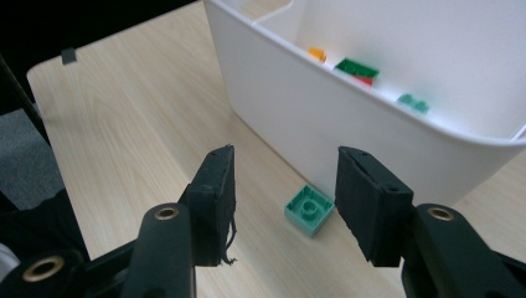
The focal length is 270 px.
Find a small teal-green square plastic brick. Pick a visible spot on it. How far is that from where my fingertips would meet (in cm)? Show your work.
Where the fingertips would meet: pixel (283, 164), depth ≈ 11.2 cm
Small teal-green square plastic brick: pixel (309, 207), depth ≈ 24.3 cm
Forward = object depth - fingertip depth = 24.3 - 11.2 = 13.1 cm
Right of the fingertips ≈ 3.4 cm
Down from the fingertips ≈ 4.7 cm
Straight-line distance = √(forward² + right² + down²) = √(13.1² + 3.4² + 4.7²) = 14.3 cm
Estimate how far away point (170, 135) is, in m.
0.322
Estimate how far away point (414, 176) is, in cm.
14.6
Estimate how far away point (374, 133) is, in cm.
14.7
